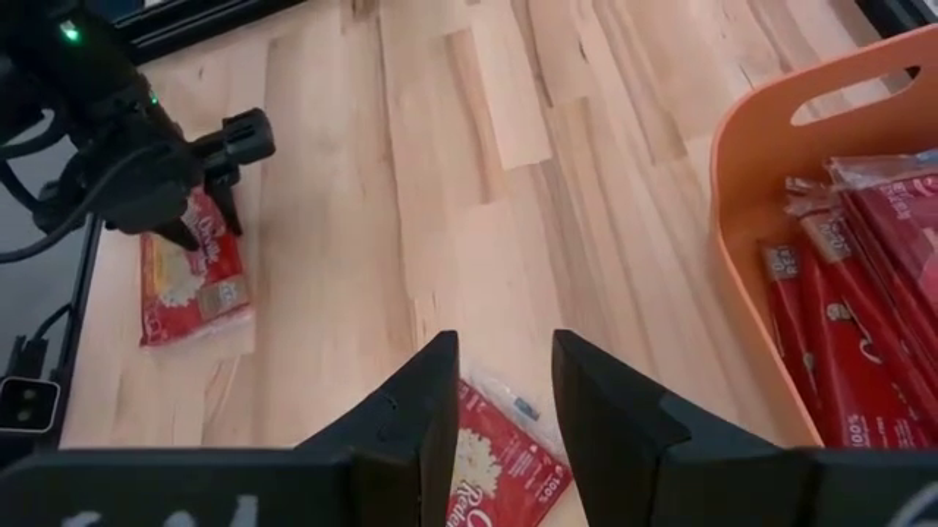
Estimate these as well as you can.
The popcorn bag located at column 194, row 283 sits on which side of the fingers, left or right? Easy: left.
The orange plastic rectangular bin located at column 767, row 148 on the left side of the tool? nope
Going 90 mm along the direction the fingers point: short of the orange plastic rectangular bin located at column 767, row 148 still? yep
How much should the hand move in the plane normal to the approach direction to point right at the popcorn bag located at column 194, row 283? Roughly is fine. It's 26 cm to the left and 11 cm down.
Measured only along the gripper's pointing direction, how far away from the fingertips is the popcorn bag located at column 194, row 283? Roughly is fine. 30 cm from the fingertips.
